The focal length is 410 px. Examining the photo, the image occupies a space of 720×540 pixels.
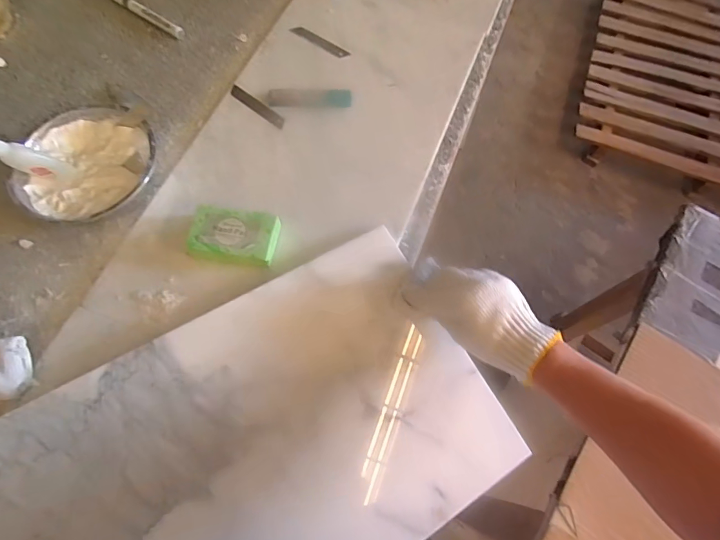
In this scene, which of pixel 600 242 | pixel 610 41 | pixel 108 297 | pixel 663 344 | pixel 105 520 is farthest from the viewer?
pixel 610 41

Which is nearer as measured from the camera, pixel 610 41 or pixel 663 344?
pixel 663 344

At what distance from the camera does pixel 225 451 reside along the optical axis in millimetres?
392

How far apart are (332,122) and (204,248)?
9.28 inches

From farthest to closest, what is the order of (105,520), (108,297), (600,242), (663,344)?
(600,242) → (663,344) → (108,297) → (105,520)

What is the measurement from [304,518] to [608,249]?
1322mm

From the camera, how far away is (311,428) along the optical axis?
413mm

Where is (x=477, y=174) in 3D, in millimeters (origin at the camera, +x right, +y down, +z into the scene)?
(431, -347, 1479)

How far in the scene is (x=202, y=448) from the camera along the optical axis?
390 millimetres

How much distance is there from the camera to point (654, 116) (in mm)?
1412

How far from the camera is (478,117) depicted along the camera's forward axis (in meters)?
1.542

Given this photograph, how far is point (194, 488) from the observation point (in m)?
0.379

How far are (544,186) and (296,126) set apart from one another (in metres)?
1.171

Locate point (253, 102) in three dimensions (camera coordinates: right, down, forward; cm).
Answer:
(-14.4, -22.8, 56.7)

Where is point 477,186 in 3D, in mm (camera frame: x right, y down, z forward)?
(426, -301, 1470)

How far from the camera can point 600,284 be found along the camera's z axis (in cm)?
126.8

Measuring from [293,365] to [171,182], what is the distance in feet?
0.942

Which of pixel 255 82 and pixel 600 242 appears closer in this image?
pixel 255 82

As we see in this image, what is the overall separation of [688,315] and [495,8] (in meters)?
0.569

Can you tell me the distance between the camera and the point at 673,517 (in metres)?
0.279

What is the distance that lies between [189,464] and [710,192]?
177.4 centimetres

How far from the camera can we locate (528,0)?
5.824ft

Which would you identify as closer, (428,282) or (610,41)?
(428,282)
